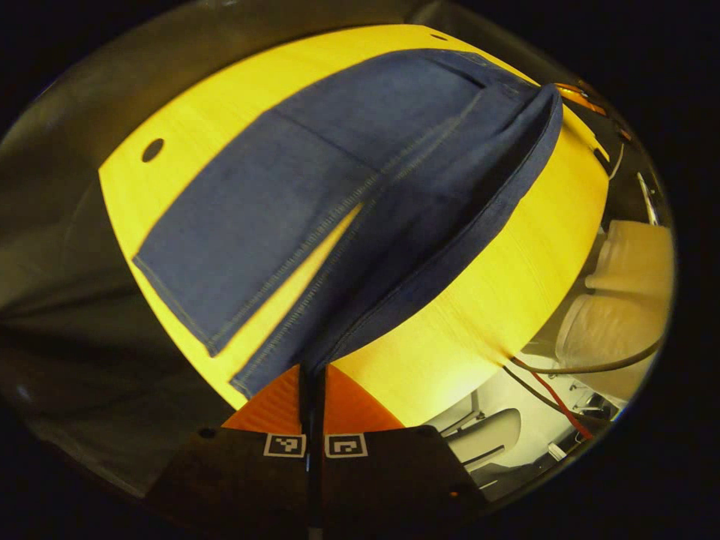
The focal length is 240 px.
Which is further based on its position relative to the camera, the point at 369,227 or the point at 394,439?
the point at 369,227

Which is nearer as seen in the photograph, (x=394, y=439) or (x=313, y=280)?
(x=394, y=439)

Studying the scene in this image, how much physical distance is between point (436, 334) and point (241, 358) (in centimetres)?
22.0

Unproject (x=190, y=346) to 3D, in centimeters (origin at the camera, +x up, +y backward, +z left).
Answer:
(-11.1, -23.1, 20.7)

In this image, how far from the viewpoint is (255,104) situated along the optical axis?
232 mm

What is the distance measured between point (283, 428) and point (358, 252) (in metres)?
0.191

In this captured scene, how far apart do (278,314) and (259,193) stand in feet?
0.493

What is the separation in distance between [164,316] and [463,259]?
369mm

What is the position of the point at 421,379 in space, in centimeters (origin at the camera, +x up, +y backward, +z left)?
(-13.8, -24.1, -7.6)

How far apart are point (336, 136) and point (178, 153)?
22.2 cm

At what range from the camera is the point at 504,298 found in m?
0.247

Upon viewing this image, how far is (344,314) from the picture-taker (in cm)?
23.1

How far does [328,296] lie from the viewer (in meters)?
0.235

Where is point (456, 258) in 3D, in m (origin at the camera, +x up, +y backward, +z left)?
(0.014, -0.234, -0.100)

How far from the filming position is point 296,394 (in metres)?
0.099

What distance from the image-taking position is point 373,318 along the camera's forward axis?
22.7cm

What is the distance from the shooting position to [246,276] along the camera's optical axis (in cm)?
23.2

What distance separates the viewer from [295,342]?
231 millimetres

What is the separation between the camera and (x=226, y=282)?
0.230 m

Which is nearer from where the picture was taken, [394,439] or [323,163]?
[394,439]

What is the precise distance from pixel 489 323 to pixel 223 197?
1.134 feet
